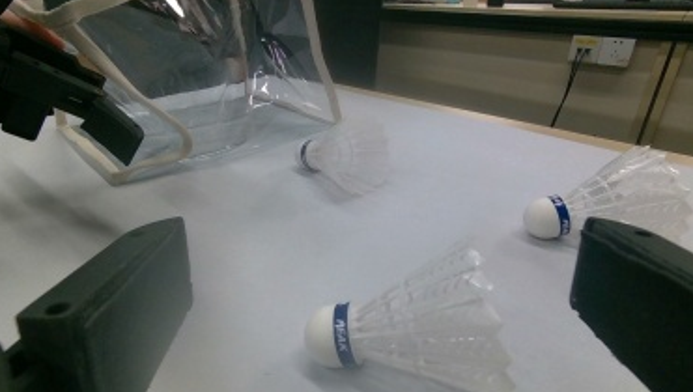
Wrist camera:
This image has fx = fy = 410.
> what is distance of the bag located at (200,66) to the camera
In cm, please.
From where the picture was taken, the bag located at (200,66) is about 34.1 centimetres away.
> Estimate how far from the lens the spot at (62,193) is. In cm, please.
The spot at (62,193) lies at roughly 31.7 centimetres from the camera.
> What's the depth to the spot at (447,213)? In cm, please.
By my estimate, the spot at (447,213) is 28.9 centimetres from the camera.
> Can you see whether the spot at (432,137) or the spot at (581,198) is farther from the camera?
Out of the spot at (432,137) and the spot at (581,198), the one further from the camera is the spot at (432,137).
